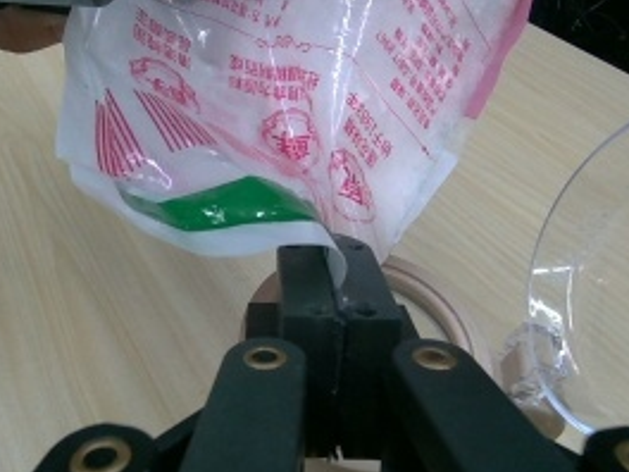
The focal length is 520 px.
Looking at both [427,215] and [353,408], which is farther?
[427,215]

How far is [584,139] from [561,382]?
340 millimetres

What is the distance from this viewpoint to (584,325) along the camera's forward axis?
0.156 metres

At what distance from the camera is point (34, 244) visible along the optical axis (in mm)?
287

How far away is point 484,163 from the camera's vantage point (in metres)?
0.393

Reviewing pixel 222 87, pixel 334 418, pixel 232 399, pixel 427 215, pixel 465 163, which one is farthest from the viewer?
pixel 465 163

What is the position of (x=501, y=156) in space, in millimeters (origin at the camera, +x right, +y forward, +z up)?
(140, 401, 60)

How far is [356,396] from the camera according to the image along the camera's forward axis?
0.270 feet

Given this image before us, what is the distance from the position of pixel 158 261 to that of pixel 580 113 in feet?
1.235

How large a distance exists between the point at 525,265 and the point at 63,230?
28.0 cm

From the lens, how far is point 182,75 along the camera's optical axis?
0.119 meters

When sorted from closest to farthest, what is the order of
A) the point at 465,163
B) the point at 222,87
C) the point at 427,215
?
the point at 222,87 < the point at 427,215 < the point at 465,163

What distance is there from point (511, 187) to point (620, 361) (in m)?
0.139

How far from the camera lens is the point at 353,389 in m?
0.082

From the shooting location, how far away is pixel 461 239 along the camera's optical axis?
0.334 m

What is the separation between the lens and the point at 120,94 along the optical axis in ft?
0.320

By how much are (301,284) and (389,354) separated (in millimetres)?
19

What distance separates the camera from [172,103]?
115 mm

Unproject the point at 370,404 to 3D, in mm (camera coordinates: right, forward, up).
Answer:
(9, 83, -27)

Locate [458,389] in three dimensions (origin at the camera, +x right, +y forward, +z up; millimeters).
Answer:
(18, 67, -20)

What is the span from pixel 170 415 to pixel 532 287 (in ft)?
0.536

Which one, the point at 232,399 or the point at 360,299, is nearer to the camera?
the point at 232,399

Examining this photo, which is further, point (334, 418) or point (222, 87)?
point (222, 87)
